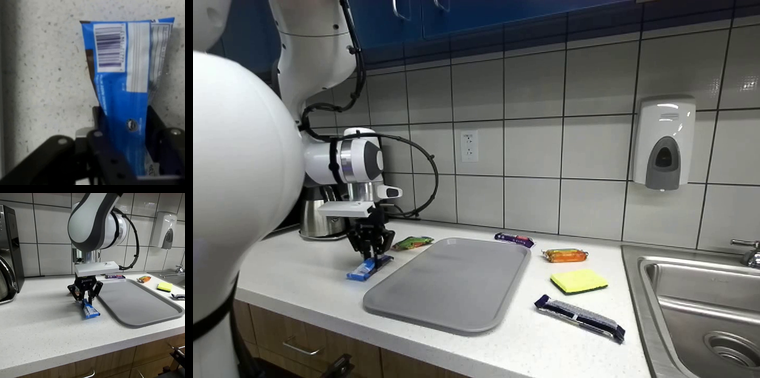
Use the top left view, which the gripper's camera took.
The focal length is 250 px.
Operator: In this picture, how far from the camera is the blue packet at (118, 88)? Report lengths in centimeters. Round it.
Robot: 15 centimeters.
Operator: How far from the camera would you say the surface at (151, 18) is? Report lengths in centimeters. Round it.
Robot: 16 centimeters.
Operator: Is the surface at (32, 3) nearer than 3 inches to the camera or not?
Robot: No.
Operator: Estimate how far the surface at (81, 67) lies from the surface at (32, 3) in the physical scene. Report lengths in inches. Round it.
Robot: 2 inches.
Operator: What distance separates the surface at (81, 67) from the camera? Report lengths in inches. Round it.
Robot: 7 inches.
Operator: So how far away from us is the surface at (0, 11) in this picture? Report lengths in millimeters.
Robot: 161 millimeters.
